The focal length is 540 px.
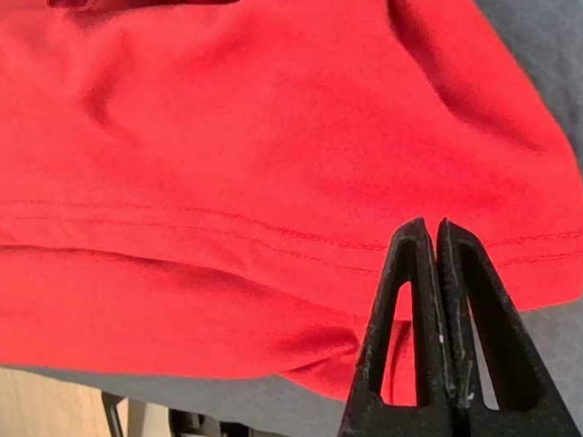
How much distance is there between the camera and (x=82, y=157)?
8.35 inches

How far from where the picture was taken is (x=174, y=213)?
0.201 metres

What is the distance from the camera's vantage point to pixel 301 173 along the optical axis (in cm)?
17.1

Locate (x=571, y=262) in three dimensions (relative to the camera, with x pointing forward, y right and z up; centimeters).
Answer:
(15.4, 8.6, -1.3)

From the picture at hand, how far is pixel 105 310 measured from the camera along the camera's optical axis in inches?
9.61

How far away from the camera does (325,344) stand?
207mm

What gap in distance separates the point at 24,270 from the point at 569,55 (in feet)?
0.738

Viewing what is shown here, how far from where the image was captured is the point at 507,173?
0.478 feet

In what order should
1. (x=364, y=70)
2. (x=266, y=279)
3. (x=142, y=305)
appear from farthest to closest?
(x=142, y=305) → (x=266, y=279) → (x=364, y=70)

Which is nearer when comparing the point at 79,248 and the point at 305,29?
the point at 305,29

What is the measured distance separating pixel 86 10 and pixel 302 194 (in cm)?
9.5

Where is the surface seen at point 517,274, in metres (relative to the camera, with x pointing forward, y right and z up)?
(0.156, 0.069, -0.017)

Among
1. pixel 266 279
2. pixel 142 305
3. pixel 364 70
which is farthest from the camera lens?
pixel 142 305

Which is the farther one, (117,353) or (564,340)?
(117,353)

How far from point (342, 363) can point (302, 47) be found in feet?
0.388

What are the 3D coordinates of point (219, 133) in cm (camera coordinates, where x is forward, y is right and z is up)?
(17.8, -2.2, 2.7)

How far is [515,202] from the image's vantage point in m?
0.149

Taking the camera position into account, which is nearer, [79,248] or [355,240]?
[355,240]

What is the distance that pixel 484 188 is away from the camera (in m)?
0.151

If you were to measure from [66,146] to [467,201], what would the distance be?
14.6 cm

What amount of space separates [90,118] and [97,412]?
120.6 centimetres

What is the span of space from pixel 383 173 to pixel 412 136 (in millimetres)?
15

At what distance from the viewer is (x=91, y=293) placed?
0.789ft
